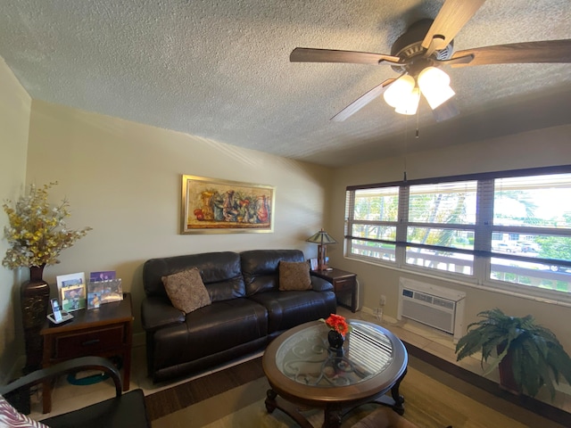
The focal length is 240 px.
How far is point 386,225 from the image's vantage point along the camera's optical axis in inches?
142

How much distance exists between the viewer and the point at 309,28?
120cm

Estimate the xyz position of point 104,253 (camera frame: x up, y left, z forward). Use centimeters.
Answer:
(-41, 184, 242)

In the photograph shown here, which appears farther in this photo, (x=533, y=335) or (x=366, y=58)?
(x=533, y=335)

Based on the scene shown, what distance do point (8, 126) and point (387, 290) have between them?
13.9 feet

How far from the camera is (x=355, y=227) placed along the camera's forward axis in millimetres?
4086

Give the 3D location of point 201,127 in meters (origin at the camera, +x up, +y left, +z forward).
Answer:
(0.96, 0.93, 2.61)

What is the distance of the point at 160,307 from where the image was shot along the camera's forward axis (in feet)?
7.23

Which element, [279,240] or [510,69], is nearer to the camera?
[510,69]

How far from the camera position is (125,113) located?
7.57ft

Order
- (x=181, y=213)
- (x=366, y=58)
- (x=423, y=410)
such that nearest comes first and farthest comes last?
(x=366, y=58) → (x=423, y=410) → (x=181, y=213)

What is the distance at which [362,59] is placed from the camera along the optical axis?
1.09 m

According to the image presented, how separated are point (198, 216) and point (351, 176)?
2.60 m

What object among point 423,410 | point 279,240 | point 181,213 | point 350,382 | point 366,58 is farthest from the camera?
point 279,240

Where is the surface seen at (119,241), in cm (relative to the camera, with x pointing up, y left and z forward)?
(-29, 175, 250)

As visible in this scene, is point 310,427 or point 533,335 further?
point 533,335

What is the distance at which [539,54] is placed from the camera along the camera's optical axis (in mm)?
965

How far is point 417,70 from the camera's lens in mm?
1172

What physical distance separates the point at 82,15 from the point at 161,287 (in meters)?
2.21

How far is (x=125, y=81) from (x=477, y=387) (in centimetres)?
380

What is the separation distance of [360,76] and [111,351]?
8.92 feet

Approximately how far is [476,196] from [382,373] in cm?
233

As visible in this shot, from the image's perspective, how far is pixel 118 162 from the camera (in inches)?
97.5
